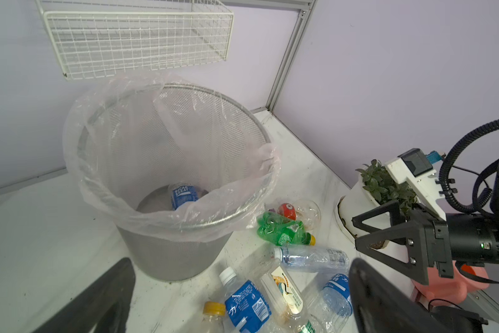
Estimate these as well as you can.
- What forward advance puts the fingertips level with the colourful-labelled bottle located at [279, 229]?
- around 31.1 cm
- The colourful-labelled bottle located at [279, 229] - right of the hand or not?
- yes
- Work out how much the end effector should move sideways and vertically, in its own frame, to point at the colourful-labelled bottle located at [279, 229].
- 9.0 cm to the right / 29.9 cm down
